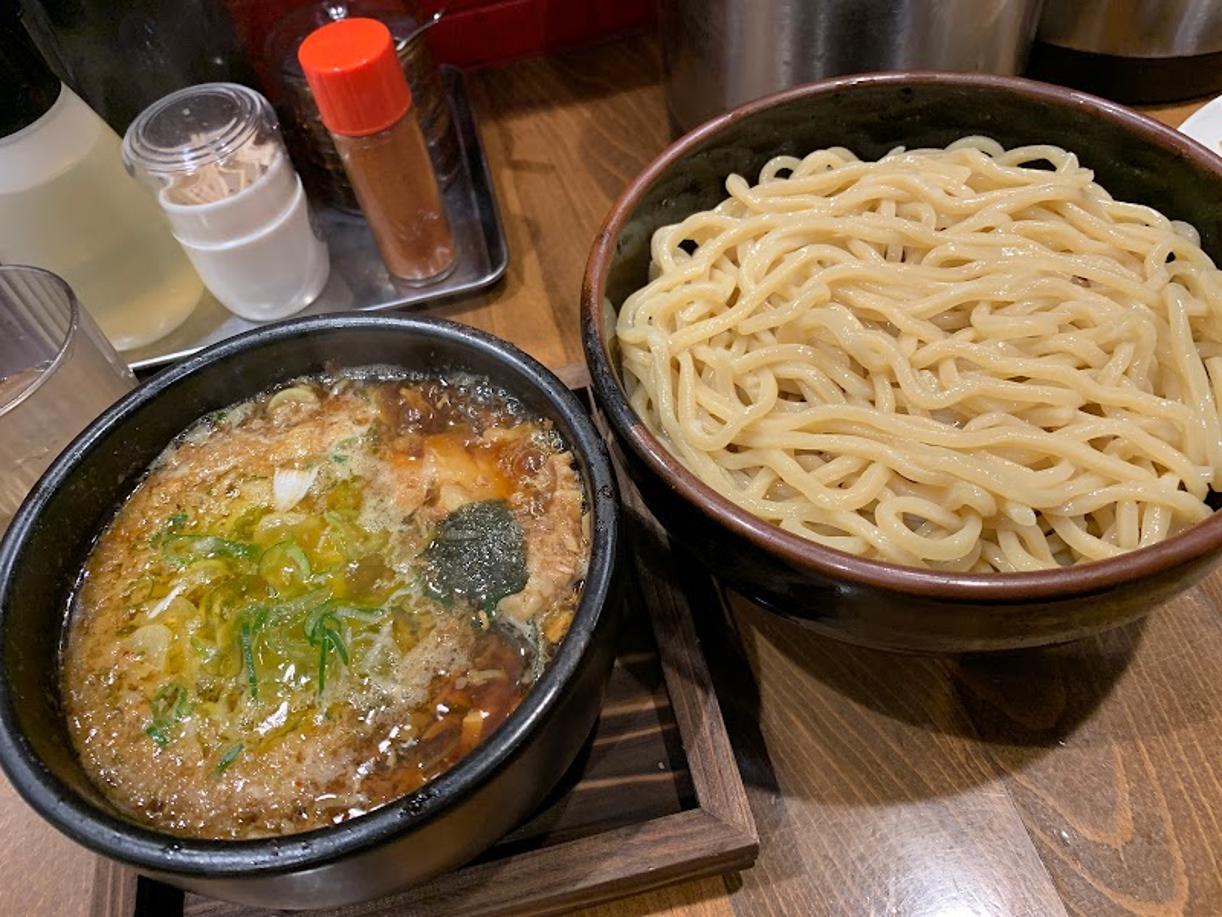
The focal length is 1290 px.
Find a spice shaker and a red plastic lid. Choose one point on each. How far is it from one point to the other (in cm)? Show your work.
Spice shaker: at (381, 145), depth ≈ 43.7 cm
Red plastic lid: at (355, 77), depth ≈ 40.7 cm
Gap in the image plane ≈ 1.5 cm
Depth gap = 43.7 − 40.7 = 3.0 cm
Straight-line distance = √(gap in the image plane² + depth gap²) = √(1.5² + 3.0²) = 3.4 cm
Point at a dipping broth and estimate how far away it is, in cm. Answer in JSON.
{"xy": [320, 604], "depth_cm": 32.8}
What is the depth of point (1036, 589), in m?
0.286
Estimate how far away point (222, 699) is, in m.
0.316
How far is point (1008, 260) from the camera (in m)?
0.362
